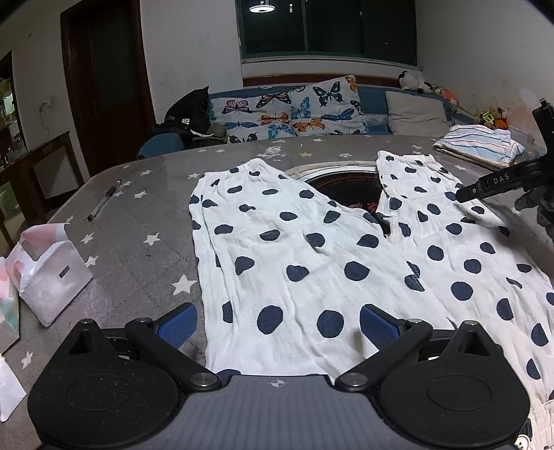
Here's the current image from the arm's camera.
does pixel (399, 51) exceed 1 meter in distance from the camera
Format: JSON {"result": true}
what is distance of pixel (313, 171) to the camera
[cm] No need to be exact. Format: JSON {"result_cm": 40}
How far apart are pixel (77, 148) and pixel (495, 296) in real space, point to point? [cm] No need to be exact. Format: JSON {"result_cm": 290}
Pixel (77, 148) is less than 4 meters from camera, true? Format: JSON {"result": true}
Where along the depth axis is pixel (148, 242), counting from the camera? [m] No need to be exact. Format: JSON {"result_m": 0.28}
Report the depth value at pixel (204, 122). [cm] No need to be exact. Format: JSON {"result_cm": 149}
